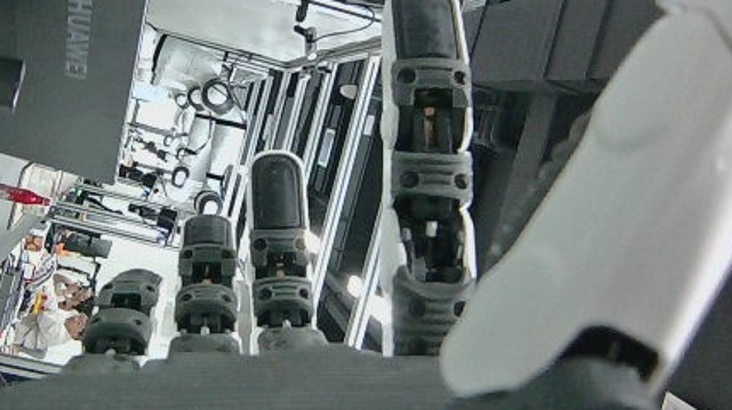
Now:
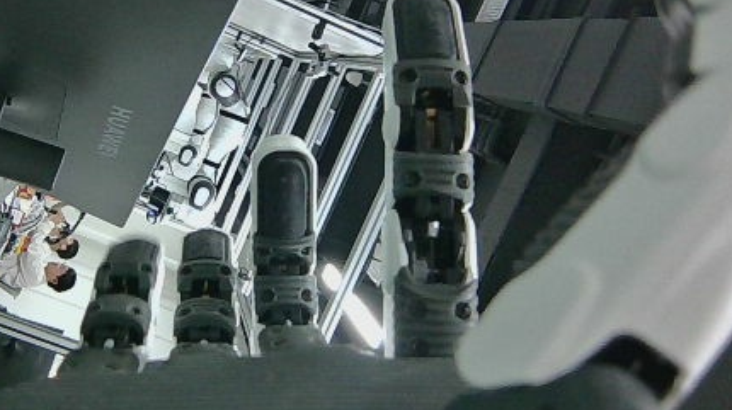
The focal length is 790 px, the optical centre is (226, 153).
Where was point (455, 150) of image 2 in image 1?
moved
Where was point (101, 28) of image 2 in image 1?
out of view
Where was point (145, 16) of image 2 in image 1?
out of view
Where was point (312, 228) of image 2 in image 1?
moved
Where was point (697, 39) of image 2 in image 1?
moved
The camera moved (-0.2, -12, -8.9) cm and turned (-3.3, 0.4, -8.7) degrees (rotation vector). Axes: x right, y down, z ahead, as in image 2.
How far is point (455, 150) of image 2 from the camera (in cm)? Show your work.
Same point in image 1: it moved, so can't triangulate
Estimated depth ≈ 16.9 cm
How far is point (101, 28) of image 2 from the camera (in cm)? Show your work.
Same point in image 1: out of view, so can't triangulate
Estimated depth ≈ 57.0 cm
